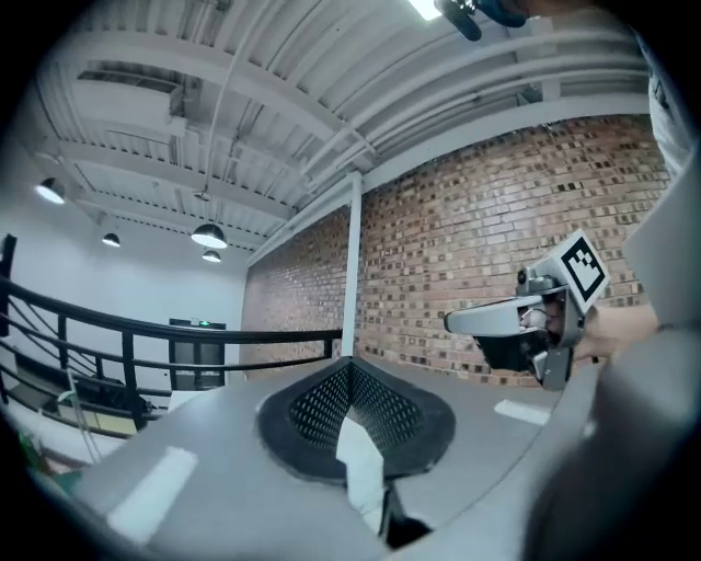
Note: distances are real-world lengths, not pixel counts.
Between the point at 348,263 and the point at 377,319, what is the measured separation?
522 millimetres

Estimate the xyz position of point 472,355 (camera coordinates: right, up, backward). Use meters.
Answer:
(0.703, -0.450, -0.770)

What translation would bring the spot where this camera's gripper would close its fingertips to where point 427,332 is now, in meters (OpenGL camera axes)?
(0.501, -0.309, -0.886)

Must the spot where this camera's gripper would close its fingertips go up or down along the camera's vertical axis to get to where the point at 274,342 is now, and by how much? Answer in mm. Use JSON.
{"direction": "down", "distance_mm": 416}

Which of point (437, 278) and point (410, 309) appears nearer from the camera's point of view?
point (437, 278)

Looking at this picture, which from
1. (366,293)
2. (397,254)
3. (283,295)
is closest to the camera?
(397,254)

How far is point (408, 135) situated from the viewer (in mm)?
1463

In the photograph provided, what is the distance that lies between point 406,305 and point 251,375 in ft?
15.336

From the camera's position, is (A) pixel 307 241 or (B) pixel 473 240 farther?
(A) pixel 307 241

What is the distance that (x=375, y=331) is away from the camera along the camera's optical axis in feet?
4.251

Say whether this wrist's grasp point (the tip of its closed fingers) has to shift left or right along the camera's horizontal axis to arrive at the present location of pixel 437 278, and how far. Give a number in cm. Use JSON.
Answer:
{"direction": "right", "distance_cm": 57.1}

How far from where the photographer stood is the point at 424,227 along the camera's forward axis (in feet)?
3.755

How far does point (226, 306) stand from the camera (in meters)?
4.898

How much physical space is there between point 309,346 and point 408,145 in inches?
107.03

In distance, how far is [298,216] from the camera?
2477mm

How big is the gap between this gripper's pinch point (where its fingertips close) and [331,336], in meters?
1.368

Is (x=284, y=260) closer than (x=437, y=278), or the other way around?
(x=437, y=278)

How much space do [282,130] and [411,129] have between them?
145.5 cm

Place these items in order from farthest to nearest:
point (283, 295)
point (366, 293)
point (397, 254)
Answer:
1. point (283, 295)
2. point (366, 293)
3. point (397, 254)

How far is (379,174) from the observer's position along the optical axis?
1577 mm

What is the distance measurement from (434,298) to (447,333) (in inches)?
9.40

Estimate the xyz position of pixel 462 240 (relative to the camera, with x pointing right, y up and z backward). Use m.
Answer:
(0.725, 0.238, -0.932)

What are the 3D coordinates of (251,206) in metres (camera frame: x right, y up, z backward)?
(-1.701, 1.225, -2.478)

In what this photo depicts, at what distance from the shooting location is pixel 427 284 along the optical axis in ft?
3.489

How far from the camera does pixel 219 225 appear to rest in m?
3.648

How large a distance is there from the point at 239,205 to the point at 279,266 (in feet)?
4.453

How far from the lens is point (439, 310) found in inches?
38.26
